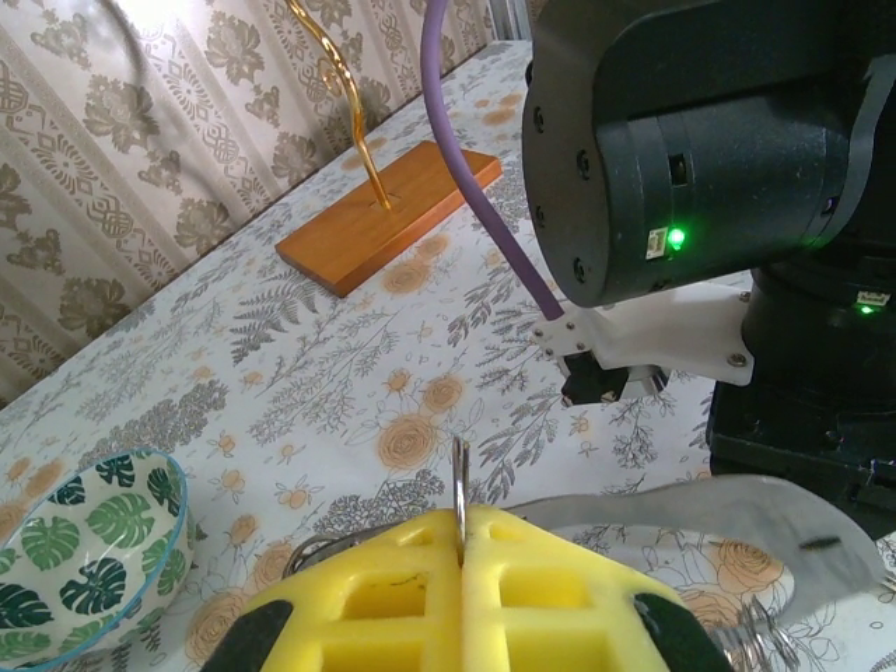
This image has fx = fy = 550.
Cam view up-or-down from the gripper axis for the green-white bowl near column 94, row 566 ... down
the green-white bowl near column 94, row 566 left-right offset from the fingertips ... left: 22.7 cm
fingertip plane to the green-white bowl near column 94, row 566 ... 17.2 cm
